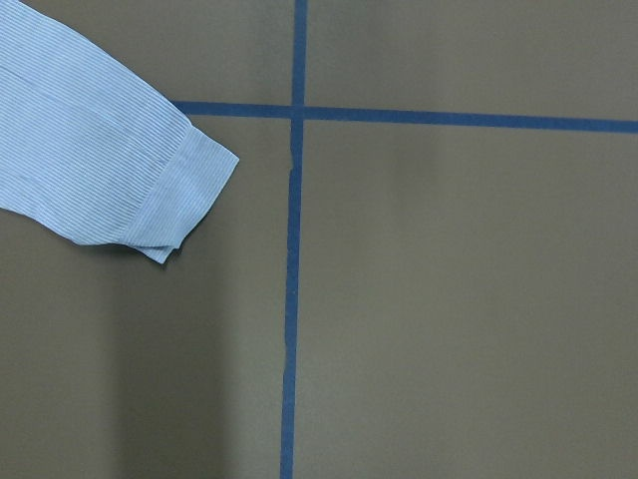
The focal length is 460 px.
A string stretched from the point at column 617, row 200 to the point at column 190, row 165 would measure 342 mm.
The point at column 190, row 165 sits 357 mm from the camera.
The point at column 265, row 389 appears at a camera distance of 362 mm.
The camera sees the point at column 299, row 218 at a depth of 363 mm.
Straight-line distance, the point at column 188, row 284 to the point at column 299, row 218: 101 mm.
